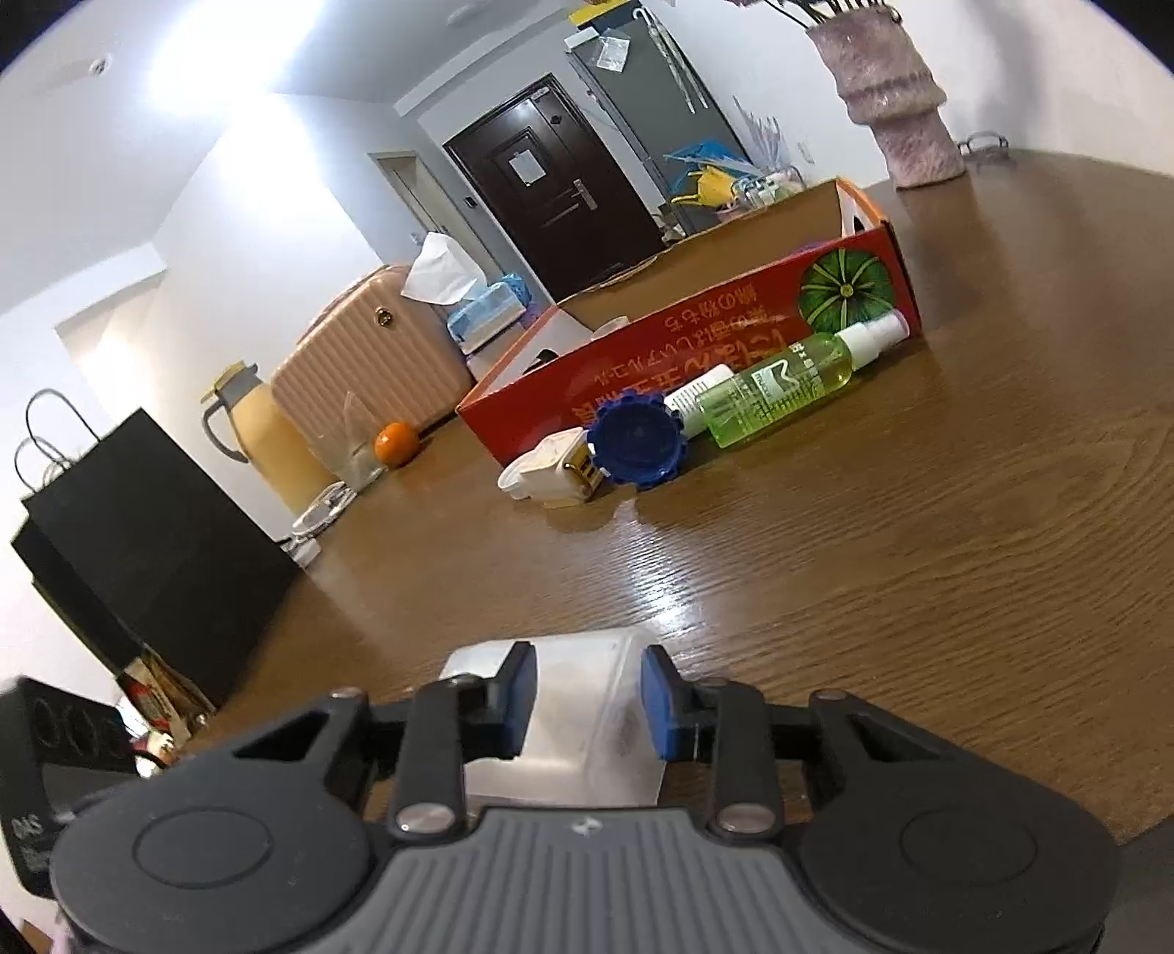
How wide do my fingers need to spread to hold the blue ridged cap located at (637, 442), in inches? It measures about 2.0 in.
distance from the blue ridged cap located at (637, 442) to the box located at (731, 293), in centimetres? The distance is about 10.1 cm.
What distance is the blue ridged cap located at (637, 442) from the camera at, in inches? About 11.4 in from the camera.
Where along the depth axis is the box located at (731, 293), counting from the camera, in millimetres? Looks like 276 mm.
